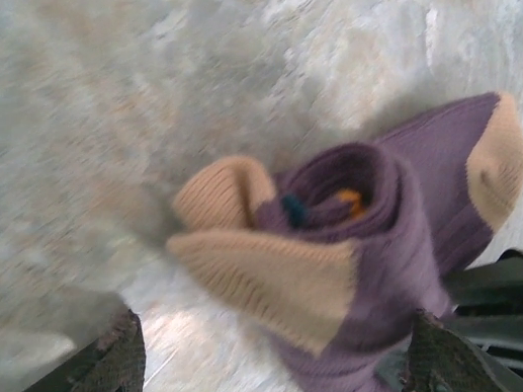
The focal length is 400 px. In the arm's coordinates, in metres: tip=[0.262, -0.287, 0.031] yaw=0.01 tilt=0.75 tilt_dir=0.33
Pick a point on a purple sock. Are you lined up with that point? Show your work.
Purple sock: at (395, 249)
Spot straight below the gripper: (273, 334)
Offset right in the image ≈ 0.026 m
Offset up in the image ≈ 0.020 m
Image right, in the arm's axes = (cos(yaw), sin(yaw)) = (cos(0.01), sin(0.01)) = (1.000, 0.010)
Image up, in the arm's axes = (-sin(yaw), cos(yaw)) = (-0.010, 1.000)
Move = offset right × image right + offset up × image up = 0.026 × (1.000, 0.010) + 0.020 × (-0.010, 1.000) = (0.026, 0.020) m
Goal = tip + move = (0.262, -0.287) + (0.026, 0.020) = (0.288, -0.267) m
Distance to move = √(0.026² + 0.020²) = 0.033 m
Lined up (within 0.02 m)? 0.033 ≥ 0.02, so no
